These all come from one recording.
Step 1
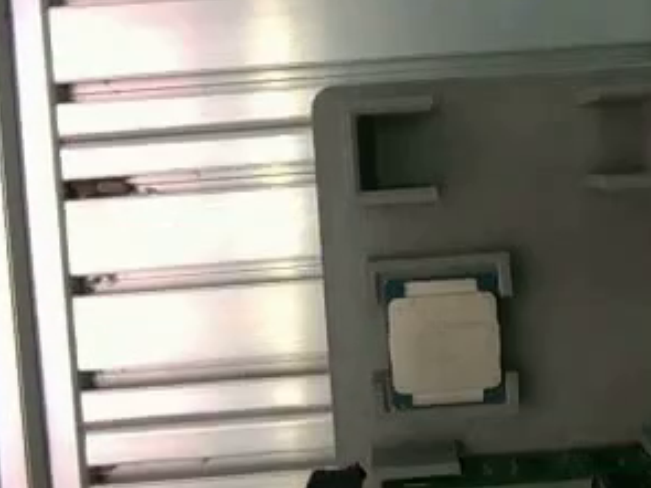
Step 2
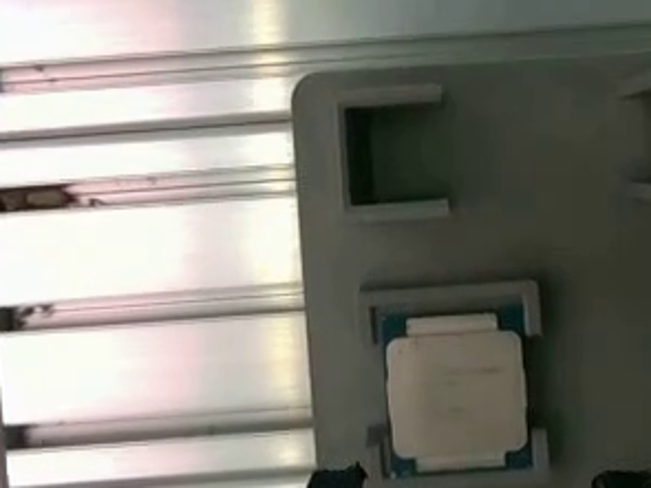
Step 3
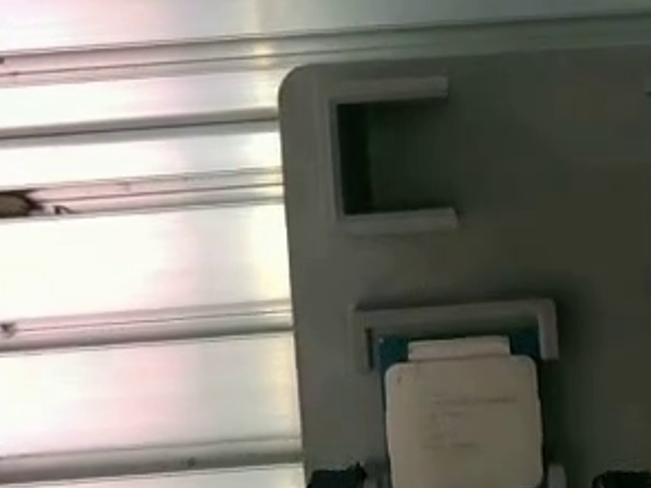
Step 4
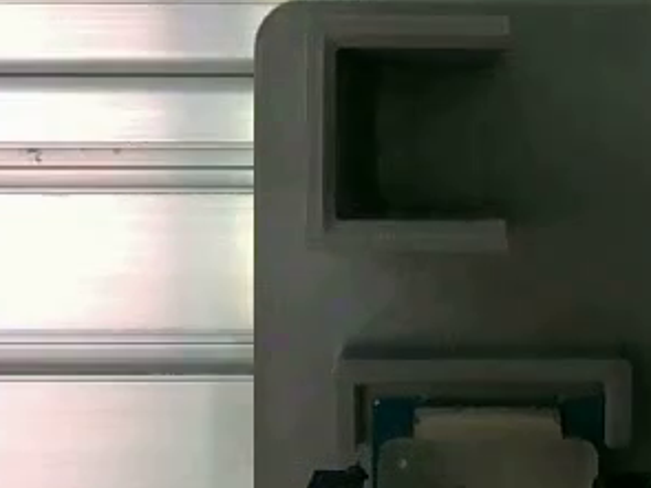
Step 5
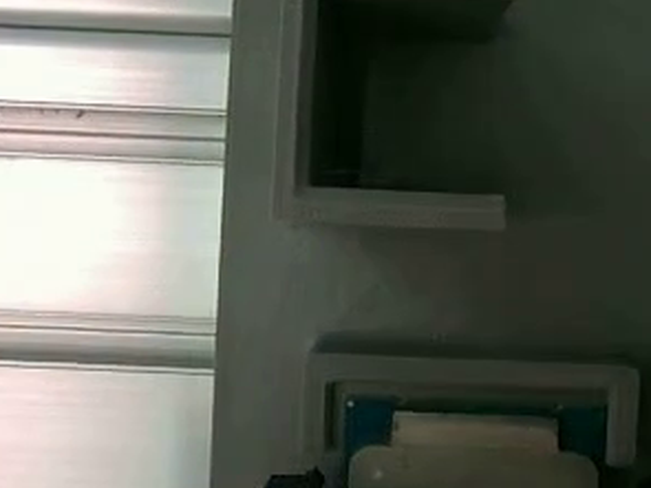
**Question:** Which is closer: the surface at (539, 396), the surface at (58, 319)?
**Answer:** Closer: the surface at (539, 396)

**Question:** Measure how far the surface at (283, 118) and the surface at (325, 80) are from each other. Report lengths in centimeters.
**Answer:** Roughly 1.3 centimeters.

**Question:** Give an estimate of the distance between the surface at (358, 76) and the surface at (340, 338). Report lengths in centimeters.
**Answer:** I'd say 4.8 centimeters.

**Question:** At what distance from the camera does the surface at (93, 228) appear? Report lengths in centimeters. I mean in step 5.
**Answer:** Maybe 17.2 centimeters.

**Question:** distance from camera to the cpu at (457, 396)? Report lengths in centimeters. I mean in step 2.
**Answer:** Maybe 27.4 centimeters.

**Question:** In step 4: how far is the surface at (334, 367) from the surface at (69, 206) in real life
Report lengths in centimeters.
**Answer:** 6.5 centimeters

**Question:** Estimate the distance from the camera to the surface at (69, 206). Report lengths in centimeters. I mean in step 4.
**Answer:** It's 19.1 centimeters away.

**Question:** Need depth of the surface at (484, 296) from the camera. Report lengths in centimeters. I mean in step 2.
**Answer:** 27.3 centimeters, roughly.

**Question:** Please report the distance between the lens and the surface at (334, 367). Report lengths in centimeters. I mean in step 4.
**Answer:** It's 18.3 centimeters away.

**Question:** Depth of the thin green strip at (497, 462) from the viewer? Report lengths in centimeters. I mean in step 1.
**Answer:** Depth: 35.4 centimeters.

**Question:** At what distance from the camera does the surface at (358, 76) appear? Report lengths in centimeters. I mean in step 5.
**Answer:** Maybe 15.6 centimeters.

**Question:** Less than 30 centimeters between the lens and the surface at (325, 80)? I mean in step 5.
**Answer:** yep

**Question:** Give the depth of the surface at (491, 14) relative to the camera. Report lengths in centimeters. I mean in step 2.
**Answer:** Roughly 28.1 centimeters.

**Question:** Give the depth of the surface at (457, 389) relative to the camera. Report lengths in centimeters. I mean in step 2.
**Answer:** Estimated at 27.4 centimeters.

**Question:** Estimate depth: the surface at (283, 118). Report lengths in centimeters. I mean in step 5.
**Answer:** Somewhere near 12.3 centimeters.

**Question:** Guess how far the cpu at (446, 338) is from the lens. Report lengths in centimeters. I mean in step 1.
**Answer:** 34.2 centimeters, roughly.

